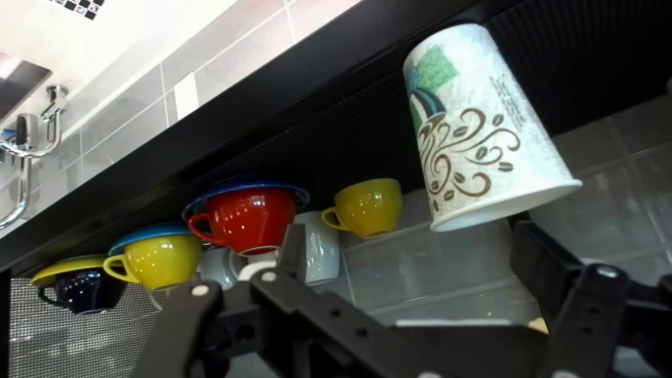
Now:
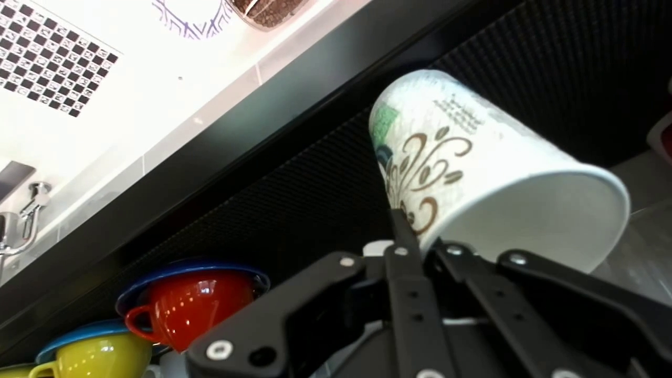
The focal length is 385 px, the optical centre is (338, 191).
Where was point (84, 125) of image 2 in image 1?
[102, 27]
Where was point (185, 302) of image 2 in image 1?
[240, 212]
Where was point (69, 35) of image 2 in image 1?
out of view
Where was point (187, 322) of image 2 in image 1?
[242, 227]
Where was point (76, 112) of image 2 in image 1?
[92, 15]
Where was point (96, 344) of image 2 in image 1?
[157, 242]
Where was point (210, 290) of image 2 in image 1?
[261, 202]
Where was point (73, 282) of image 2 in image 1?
[145, 192]
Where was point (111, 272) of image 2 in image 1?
[178, 185]
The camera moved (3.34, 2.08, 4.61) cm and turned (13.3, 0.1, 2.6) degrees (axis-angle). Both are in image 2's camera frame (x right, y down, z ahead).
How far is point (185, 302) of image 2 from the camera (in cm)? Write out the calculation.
Match in image 1: (240, 212)
Lens distortion: small
Corrected for the turn = (240, 212) rotated by (-13.3, -0.1, -2.6) degrees = (238, 309)
Disparity in x = 238 - 185 = 53 px
Pixels from centre = 238 - 338 = -100 px
Depth = (focal length · move right - pixels from centre · move ahead) / disparity = (385 · 3.34 - (-100) · 4.61) / 53 = (1285.9 - (-461)) / 53 = 1746.9 / 53 = 33.0 cm
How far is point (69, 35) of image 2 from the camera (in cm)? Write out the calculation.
Match in image 1: out of view, so can't triangulate
Depth ≈ 79.4 cm
